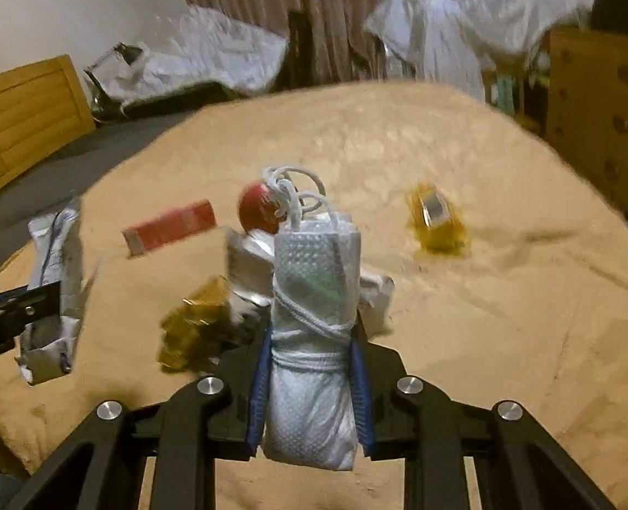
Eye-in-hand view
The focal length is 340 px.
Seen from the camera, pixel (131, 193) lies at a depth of 59.6 cm.
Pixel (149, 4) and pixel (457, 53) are 226.0 cm apart.
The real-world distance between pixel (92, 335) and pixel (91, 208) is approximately 41.8 cm.
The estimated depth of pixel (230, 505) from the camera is 15.7 cm.
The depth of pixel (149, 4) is 183.3 cm.
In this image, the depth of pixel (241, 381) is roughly 8.5 cm.
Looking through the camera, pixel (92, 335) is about 28.1 cm away.
